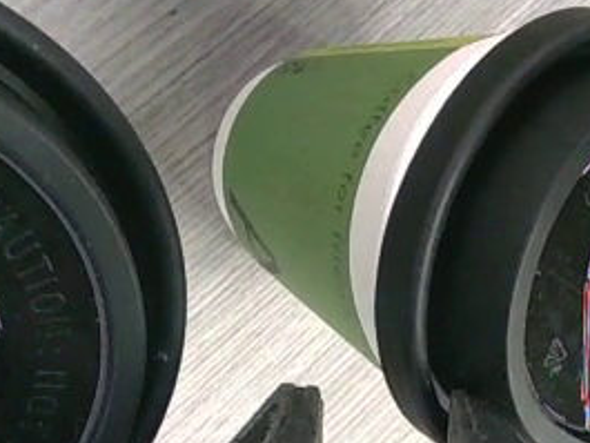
depth of point (139, 119)
[cm] Answer: 23.1 centimetres
depth of point (47, 50)
[cm] Answer: 11.0 centimetres
depth of point (114, 428)
[cm] Answer: 11.2 centimetres
depth of point (448, 119)
[cm] Answer: 13.8 centimetres
depth of point (439, 214)
[cm] Answer: 13.5 centimetres
